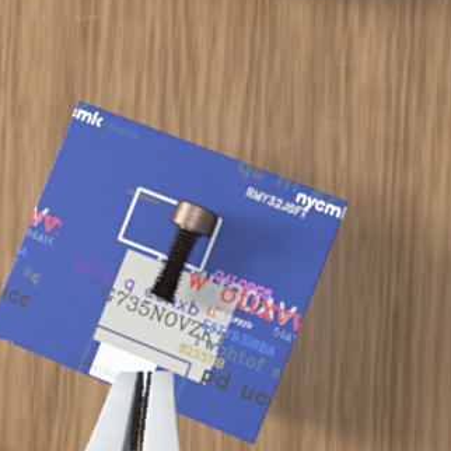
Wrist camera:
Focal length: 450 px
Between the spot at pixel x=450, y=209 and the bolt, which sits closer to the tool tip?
the bolt

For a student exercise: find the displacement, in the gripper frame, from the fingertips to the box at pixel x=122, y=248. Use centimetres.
2 cm left / 1 cm up / 8 cm forward

